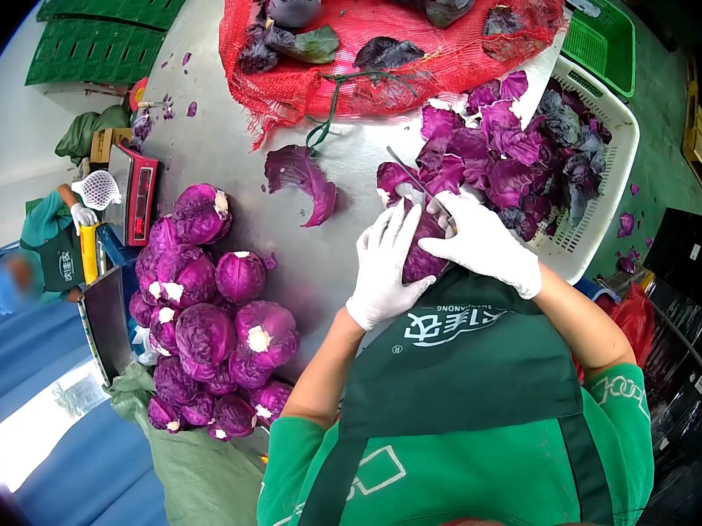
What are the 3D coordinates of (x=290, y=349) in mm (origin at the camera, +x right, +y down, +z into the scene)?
(-114, 161, 478)

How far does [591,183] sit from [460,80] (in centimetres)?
61.6

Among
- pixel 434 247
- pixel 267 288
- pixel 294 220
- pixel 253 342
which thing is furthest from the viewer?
pixel 267 288

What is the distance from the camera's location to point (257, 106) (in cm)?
39.2

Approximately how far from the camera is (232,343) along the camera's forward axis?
438mm

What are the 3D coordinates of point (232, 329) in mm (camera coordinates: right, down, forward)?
(-216, 120, 449)

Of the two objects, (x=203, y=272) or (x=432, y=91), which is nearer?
(x=432, y=91)

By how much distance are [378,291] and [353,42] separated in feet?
1.360

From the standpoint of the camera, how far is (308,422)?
29.0 centimetres

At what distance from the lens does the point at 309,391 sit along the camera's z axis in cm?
33.5

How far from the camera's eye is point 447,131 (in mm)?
337

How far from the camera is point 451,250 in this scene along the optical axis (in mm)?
280

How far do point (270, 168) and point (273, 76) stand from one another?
165 millimetres

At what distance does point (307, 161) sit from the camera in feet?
1.449

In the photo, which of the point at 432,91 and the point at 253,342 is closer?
the point at 432,91

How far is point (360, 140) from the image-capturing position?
41.9 cm

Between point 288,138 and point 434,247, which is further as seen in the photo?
point 288,138

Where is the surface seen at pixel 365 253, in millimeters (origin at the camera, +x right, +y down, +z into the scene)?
(20, -12, 358)

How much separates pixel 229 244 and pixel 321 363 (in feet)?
1.214

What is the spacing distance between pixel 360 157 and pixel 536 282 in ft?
1.079

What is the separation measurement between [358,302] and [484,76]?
0.366 metres

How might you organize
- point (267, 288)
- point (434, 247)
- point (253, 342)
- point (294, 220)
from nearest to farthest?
point (434, 247) → point (253, 342) → point (294, 220) → point (267, 288)

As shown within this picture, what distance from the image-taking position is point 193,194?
1.454 feet
